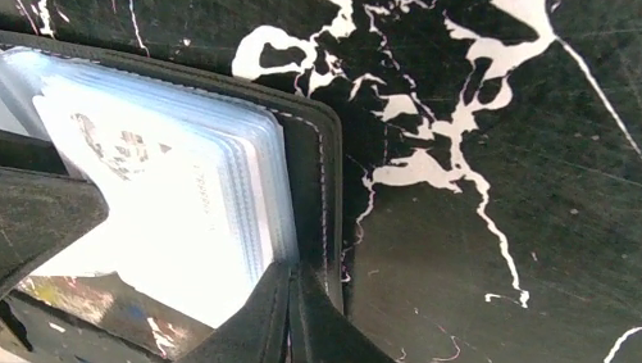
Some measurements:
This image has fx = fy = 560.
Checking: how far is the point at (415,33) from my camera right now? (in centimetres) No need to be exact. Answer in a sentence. The point at (415,33) has a depth from the camera of 10 centimetres.
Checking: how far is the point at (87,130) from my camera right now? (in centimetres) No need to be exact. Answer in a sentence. The point at (87,130) has a depth from the camera of 13 centimetres.
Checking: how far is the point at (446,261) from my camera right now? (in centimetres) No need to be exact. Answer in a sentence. The point at (446,261) has a depth from the camera of 14 centimetres.
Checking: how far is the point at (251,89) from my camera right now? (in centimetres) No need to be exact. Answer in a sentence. The point at (251,89) has a depth from the camera of 12 centimetres.
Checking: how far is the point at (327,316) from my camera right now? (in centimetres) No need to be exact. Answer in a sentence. The point at (327,316) has a depth from the camera of 10 centimetres.
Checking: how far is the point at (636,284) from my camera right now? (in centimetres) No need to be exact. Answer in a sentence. The point at (636,284) has a depth from the camera of 12 centimetres.
